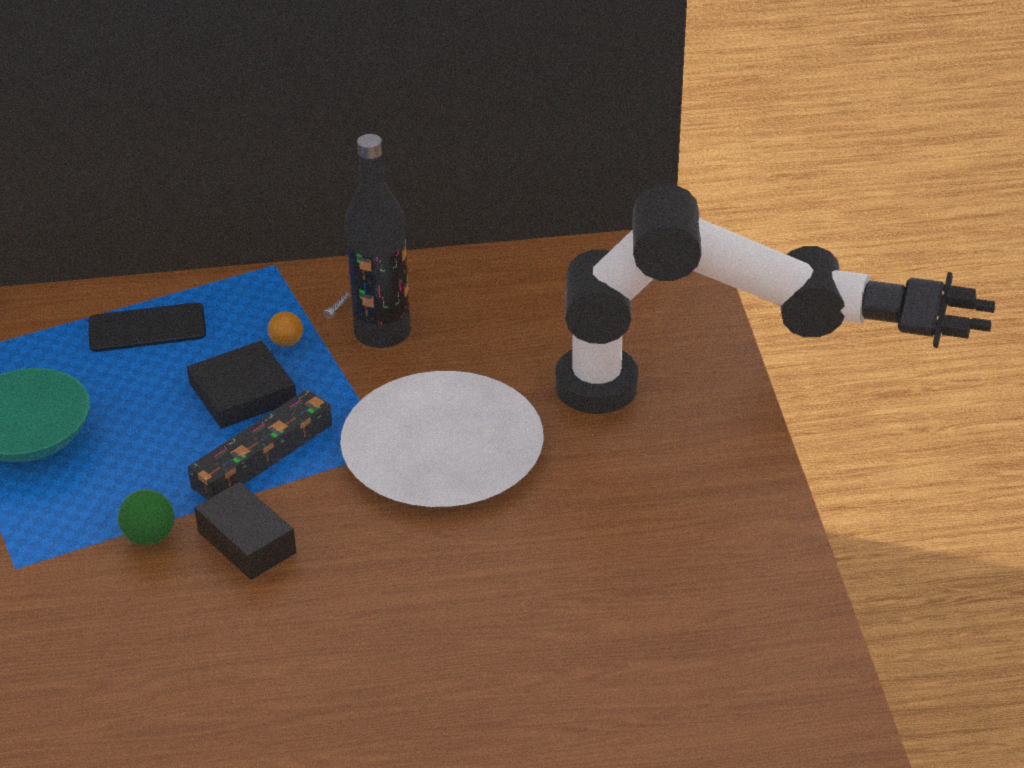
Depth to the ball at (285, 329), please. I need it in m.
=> The depth of the ball at (285, 329) is 2.59 m.
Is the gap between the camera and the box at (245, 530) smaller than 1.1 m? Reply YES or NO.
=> NO
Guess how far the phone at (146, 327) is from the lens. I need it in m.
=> The camera's distance to the phone at (146, 327) comes out to 2.65 m.
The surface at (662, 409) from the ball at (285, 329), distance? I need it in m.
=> The segment joining the surface at (662, 409) and the ball at (285, 329) has a length of 0.50 m.
